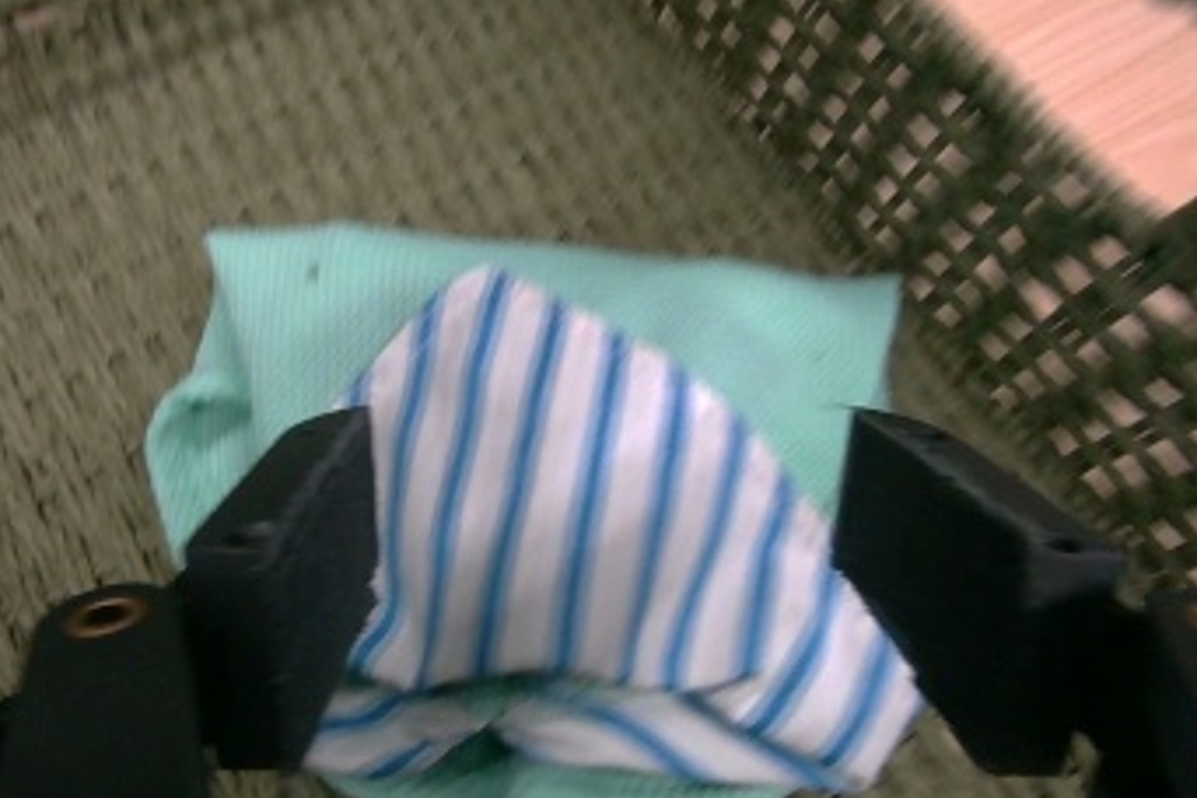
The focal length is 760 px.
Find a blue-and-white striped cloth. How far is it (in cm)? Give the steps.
Pixel: (607, 561)
Edges: (611, 765), (624, 338)
Apparent size = sqrt((624 - 611)^2 + (765 - 338)^2) = 427 px
Physical size: about 8.2 cm
Depth = focal length * physical size / apparent size = 760 * 8.2 / 427 = 14.6 cm
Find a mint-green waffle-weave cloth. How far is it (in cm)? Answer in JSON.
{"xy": [775, 334], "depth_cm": 18.6}
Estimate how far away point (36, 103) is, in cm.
22.1
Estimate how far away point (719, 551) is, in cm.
14.5
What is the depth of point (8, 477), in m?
0.18
